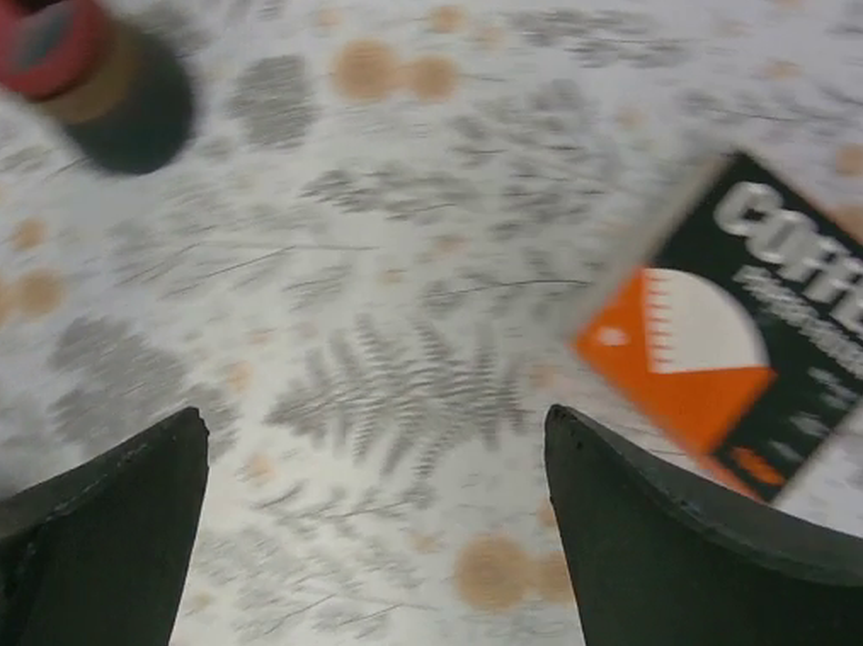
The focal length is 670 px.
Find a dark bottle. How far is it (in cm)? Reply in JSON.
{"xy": [4, 9], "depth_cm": 33.0}
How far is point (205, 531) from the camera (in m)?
0.412
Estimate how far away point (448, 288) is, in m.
0.403
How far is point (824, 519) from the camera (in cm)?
38.1
